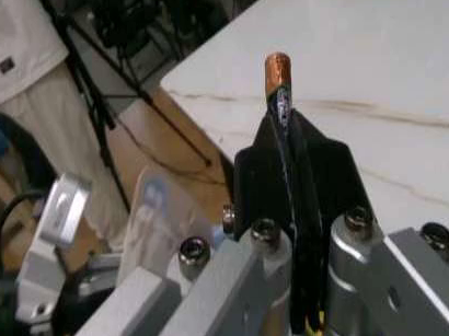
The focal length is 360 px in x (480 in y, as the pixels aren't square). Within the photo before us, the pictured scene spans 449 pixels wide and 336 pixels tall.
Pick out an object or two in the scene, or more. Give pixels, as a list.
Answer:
- battery (277, 81)

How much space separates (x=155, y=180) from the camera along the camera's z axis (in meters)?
0.248

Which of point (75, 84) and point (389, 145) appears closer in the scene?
point (389, 145)

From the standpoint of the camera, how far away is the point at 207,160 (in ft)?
6.825

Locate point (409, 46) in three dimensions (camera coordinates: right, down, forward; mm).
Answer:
(305, -151, 559)

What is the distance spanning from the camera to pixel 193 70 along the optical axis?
867 millimetres

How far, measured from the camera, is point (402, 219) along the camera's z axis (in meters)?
0.387

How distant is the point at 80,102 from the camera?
140.8 centimetres

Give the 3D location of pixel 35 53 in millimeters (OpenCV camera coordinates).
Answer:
(-652, -299, 1236)

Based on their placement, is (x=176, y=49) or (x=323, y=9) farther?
(x=176, y=49)

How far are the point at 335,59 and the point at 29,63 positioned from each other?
1.065 metres

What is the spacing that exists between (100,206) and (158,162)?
31.63 inches

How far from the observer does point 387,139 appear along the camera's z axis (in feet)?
1.529

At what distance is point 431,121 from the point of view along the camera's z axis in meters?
0.449

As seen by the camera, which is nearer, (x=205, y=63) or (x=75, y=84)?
(x=205, y=63)

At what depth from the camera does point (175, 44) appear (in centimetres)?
306.9

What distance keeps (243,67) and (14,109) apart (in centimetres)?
91.7

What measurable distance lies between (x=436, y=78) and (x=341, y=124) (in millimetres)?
145
